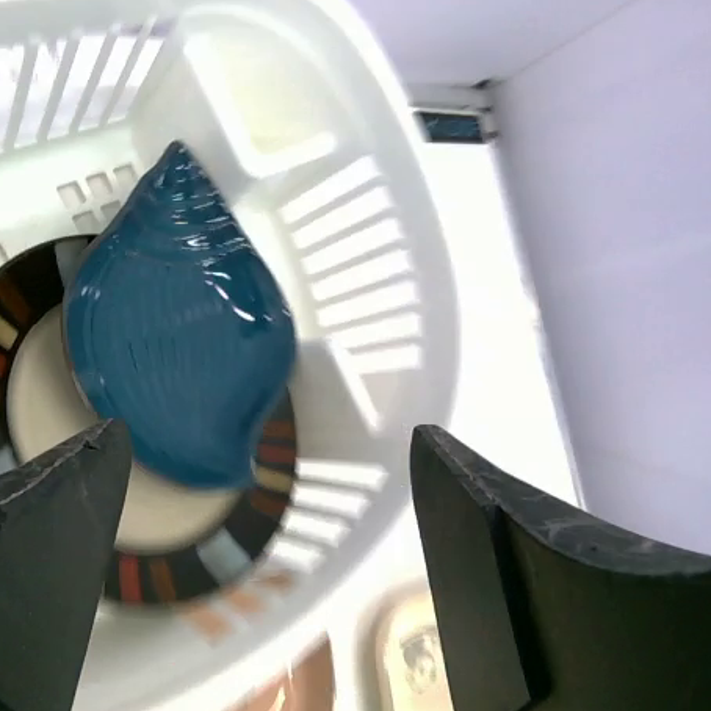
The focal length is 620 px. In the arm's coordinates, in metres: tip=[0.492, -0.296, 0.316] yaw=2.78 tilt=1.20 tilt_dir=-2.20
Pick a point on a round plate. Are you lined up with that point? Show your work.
Round plate: pixel (184, 558)
Spot straight below the gripper: (26, 480)
Error right in the image ≈ 0.071 m
Error up in the image ≈ -0.043 m
Image right, in the arm's axes = (cos(yaw), sin(yaw)) = (cos(2.78), sin(2.78)) = (-0.935, 0.354)
Image up, in the arm's axes = (-sin(yaw), cos(yaw)) = (-0.354, -0.935)
Move = error right * image right + error up * image up = 0.071 * (-0.935, 0.354) + (-0.043) * (-0.354, -0.935) = (-0.051, 0.065) m
Target = tip + move = (0.492, -0.296) + (-0.051, 0.065) = (0.441, -0.231) m
Length of the move = sqrt((-0.051)^2 + 0.065^2) = 0.083 m
Lined up (within 0.02 m)? 0.083 >= 0.02, so no
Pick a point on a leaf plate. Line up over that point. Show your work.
Leaf plate: pixel (177, 315)
Spot straight below the gripper: (26, 480)
Error right in the image ≈ 0.053 m
Error up in the image ≈ 0.089 m
Image right, in the arm's axes = (cos(yaw), sin(yaw)) = (cos(2.78), sin(2.78)) = (-0.935, 0.354)
Image up, in the arm's axes = (-sin(yaw), cos(yaw)) = (-0.354, -0.935)
Move = error right * image right + error up * image up = 0.053 * (-0.935, 0.354) + 0.089 * (-0.354, -0.935) = (-0.081, -0.064) m
Target = tip + move = (0.492, -0.296) + (-0.081, -0.064) = (0.411, -0.360) m
Length of the move = sqrt((-0.081)^2 + (-0.064)^2) = 0.103 m
Lined up before the move (within 0.02 m)? 0.103 >= 0.02, so no
